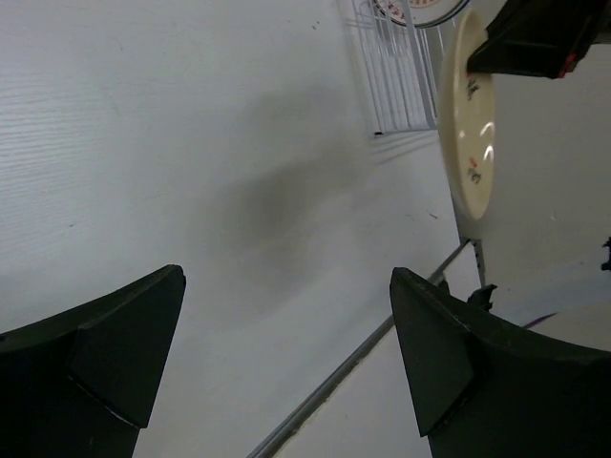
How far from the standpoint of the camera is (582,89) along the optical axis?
0.739 meters

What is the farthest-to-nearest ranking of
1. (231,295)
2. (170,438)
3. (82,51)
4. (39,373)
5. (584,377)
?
(231,295)
(170,438)
(82,51)
(39,373)
(584,377)

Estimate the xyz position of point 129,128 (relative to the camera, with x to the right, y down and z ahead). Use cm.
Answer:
(-15.5, -9.6, 34.2)

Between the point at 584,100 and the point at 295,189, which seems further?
the point at 584,100

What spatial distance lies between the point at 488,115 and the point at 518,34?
66 millimetres

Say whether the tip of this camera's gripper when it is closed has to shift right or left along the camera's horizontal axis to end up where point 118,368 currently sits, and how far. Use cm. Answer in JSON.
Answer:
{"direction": "left", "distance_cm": 4.3}

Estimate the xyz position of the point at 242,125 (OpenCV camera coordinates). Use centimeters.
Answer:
(-6.5, -12.6, 44.0)

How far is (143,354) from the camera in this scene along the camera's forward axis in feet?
0.376

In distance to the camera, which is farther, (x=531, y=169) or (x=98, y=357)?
(x=531, y=169)

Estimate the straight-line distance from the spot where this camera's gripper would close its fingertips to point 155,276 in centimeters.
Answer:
4.9

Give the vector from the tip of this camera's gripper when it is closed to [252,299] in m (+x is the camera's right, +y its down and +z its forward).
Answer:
(-0.047, 0.060, 0.283)

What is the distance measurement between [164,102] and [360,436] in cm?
52.1

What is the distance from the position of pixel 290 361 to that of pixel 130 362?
0.387 meters

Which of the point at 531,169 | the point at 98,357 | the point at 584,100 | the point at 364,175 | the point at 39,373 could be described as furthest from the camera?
the point at 531,169

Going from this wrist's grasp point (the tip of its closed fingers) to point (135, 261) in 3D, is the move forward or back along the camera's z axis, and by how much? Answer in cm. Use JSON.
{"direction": "forward", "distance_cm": 18.8}

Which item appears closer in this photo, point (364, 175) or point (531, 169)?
point (364, 175)

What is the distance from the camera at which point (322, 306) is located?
1.710 feet

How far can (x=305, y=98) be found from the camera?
0.527m

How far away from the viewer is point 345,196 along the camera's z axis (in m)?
0.578

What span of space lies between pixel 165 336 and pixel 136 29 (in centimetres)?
33.8

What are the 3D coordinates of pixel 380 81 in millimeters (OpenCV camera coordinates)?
(150, -277, 684)

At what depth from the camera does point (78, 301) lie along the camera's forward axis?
0.990 ft

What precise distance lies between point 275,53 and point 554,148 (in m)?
0.663

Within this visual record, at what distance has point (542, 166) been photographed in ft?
2.714

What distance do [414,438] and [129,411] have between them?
70.1 centimetres

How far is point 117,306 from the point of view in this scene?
9.9 cm

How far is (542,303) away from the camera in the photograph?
56.8 cm
